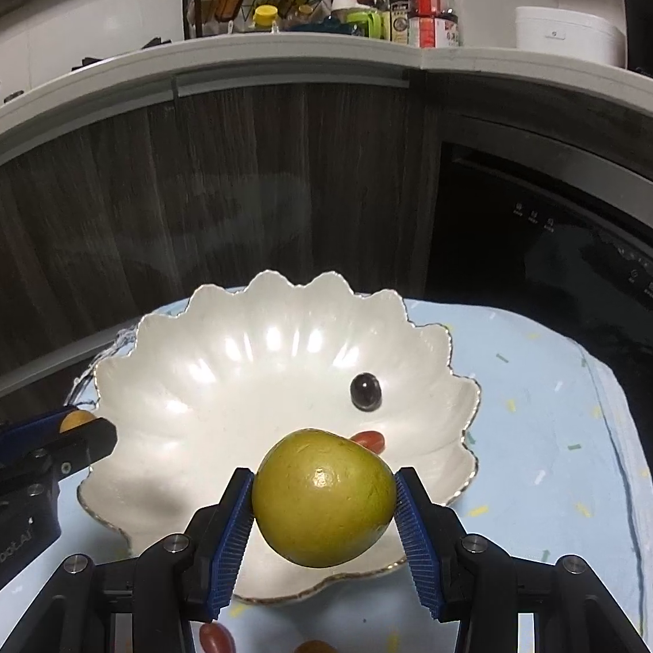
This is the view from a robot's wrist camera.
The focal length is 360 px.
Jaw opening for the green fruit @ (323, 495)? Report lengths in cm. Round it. 4cm
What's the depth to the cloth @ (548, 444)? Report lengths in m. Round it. 0.26m
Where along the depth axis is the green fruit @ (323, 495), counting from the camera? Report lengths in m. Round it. 0.09m
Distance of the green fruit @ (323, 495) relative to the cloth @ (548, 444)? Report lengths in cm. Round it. 25cm
